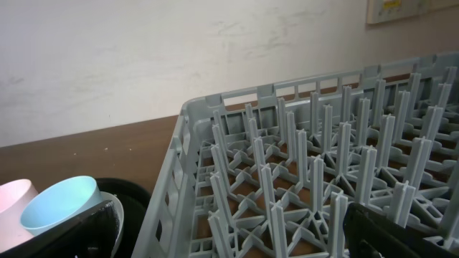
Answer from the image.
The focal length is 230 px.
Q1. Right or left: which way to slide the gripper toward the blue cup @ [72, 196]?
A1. Left, I think.

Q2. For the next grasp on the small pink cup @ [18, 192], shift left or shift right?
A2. Left, no doubt.

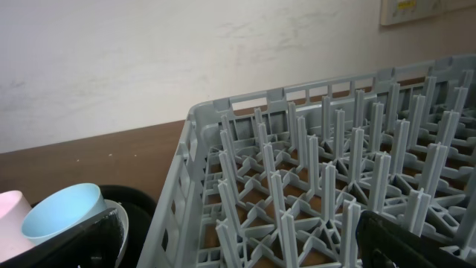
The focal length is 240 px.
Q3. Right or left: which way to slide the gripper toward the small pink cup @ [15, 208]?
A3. Left, I think.

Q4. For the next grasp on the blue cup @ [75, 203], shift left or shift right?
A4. Left, no doubt.

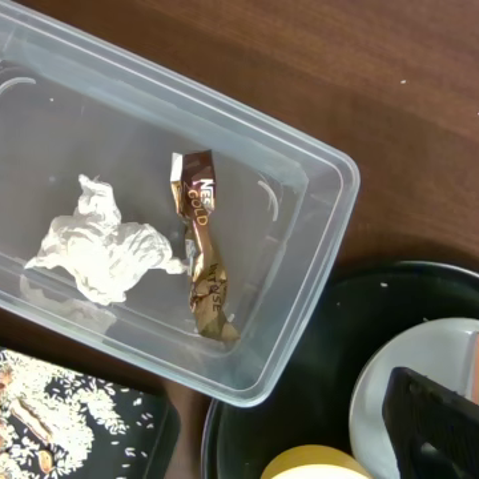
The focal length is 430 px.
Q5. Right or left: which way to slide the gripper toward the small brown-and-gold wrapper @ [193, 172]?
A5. Right, I think.

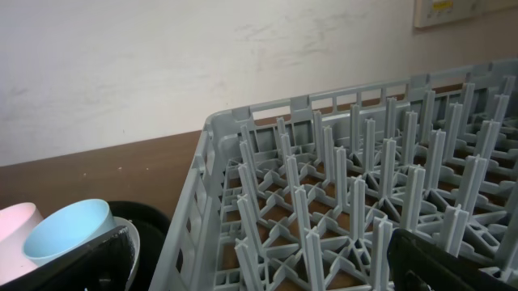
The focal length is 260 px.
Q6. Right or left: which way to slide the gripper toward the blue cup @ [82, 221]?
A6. Left, I think.

